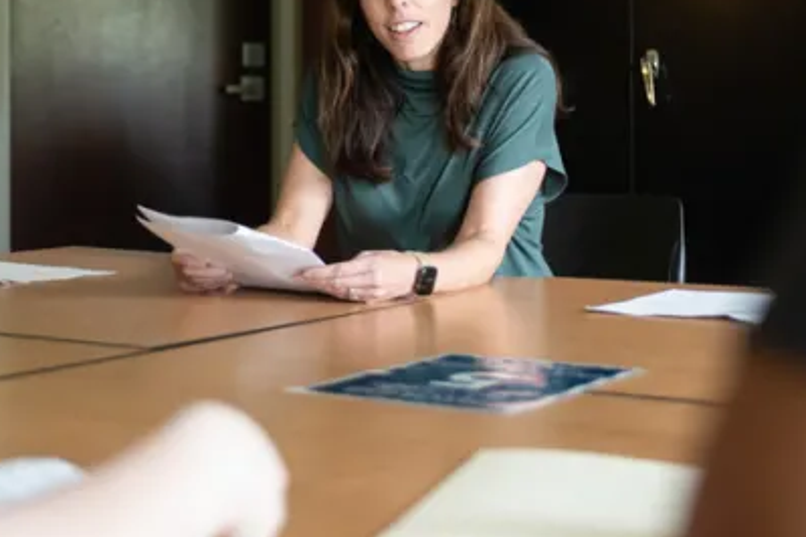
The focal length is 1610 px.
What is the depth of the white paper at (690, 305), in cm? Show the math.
Edge pixels: (589, 306), (762, 317)
True size ≈ 21.2 cm
Apparent size = √((762 - 589)² + (317 - 306)²) = 173 px
Distance from the camera = focal length × true size / apparent size = 1610 × 21.2 / 173 = 197.3 cm
